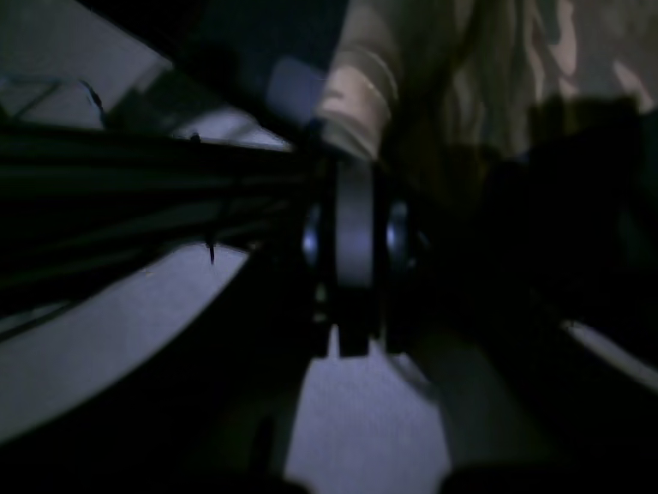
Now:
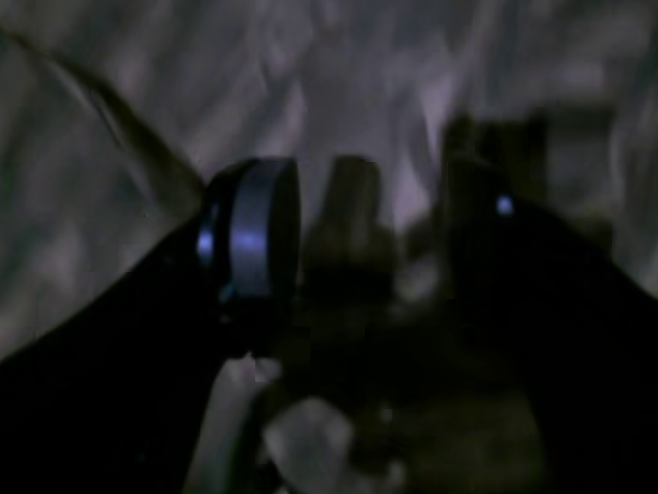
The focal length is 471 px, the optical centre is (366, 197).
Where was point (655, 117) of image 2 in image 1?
out of view
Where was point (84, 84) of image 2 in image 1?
out of view
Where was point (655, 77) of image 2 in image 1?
out of view
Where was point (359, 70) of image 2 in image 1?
out of view
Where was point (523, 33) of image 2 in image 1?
out of view
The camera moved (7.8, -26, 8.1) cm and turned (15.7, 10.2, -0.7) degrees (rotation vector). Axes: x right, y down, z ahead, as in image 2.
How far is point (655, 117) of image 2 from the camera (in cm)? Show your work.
In image 1: out of view, so can't triangulate
Depth by eye ~ 19.1 cm
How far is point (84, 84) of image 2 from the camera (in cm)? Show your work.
In image 1: out of view, so can't triangulate
Depth by eye ~ 23.6 cm
